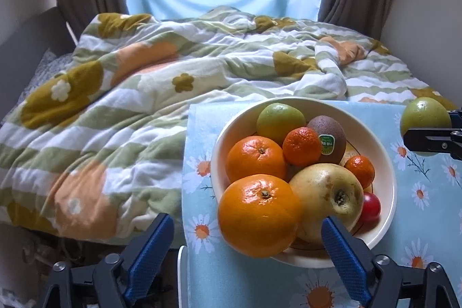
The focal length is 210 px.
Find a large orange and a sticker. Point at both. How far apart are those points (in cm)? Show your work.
Large orange: at (260, 213), depth ≈ 11.9 cm
Sticker: at (328, 141), depth ≈ 19.7 cm
Difference across the image ≈ 8.7 cm
Depth difference = 19.7 − 11.9 = 7.8 cm
Total distance = √(difference across the image² + depth difference²) = √(8.7² + 7.8²) = 11.7 cm
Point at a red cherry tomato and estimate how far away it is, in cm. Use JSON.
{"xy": [372, 205], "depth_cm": 17.2}
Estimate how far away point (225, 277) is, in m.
0.168
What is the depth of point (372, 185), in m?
0.214
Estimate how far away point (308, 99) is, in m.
0.255
